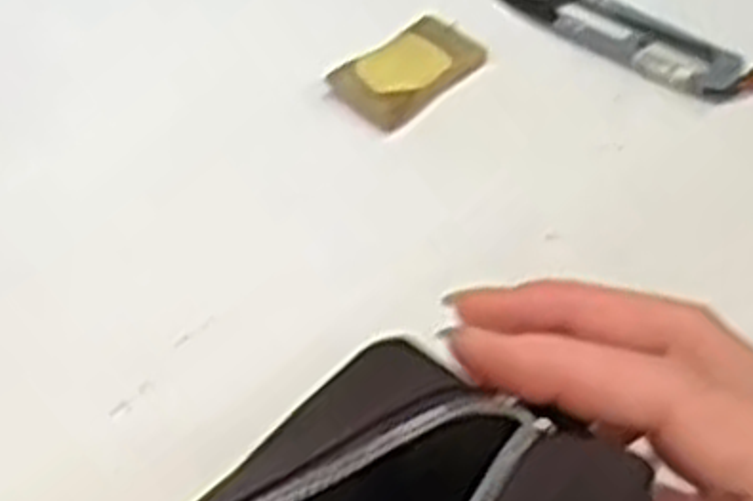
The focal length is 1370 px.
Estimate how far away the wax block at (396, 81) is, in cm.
47.2
